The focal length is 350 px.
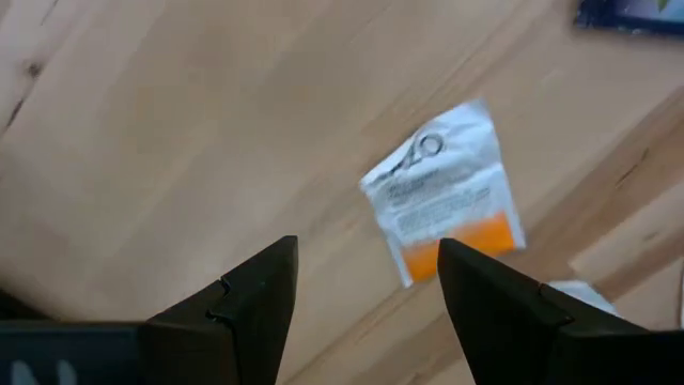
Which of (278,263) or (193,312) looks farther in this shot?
(278,263)

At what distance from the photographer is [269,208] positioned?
0.535ft

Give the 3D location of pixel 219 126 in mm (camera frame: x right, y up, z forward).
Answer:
(-54, 29, 148)

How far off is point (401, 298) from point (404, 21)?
134 millimetres

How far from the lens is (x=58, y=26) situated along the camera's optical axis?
13.1 centimetres

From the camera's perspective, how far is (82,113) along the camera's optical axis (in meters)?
0.14

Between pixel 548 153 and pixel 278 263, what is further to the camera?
pixel 548 153

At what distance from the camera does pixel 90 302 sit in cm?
17.7

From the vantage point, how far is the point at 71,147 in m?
0.15

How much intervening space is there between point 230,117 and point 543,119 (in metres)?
0.14

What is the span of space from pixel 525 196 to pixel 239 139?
0.14 meters

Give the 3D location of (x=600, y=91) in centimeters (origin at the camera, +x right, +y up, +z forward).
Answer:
(11.2, 4.5, 15.0)

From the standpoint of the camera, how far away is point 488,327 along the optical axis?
78mm

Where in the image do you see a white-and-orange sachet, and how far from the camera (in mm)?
(444, 193), 161 mm

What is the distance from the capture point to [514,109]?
0.15m

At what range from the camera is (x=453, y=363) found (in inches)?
8.07

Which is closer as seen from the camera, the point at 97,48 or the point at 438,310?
the point at 97,48

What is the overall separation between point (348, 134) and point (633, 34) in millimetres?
124
